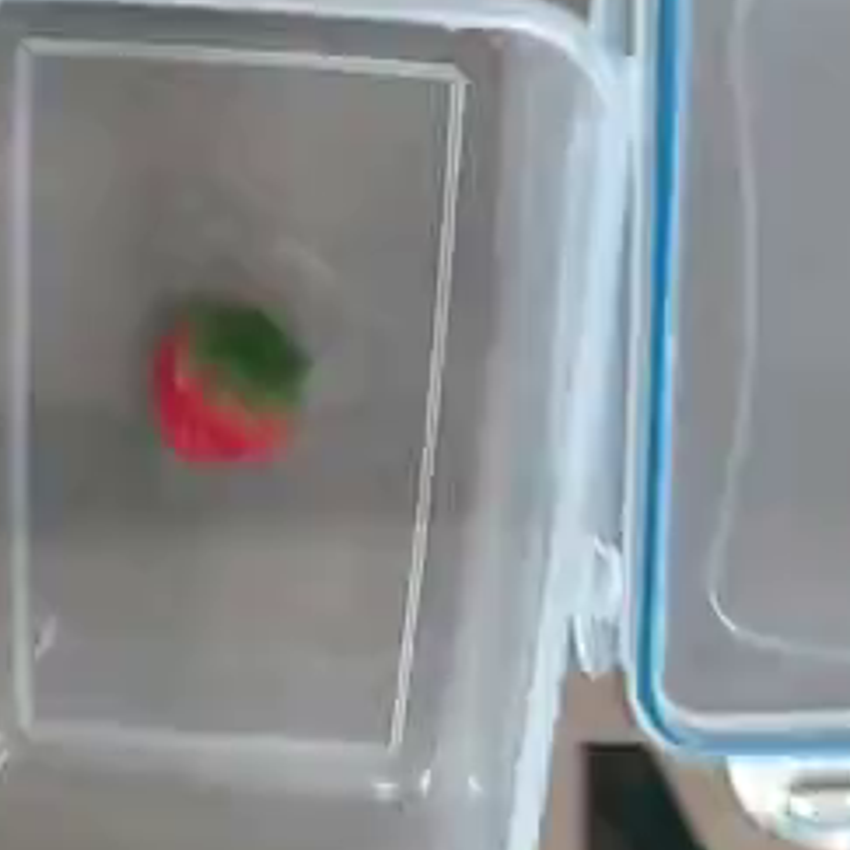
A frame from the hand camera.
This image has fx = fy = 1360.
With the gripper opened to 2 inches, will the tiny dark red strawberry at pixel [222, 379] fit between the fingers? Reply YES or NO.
YES

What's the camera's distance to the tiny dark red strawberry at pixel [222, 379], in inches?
11.0

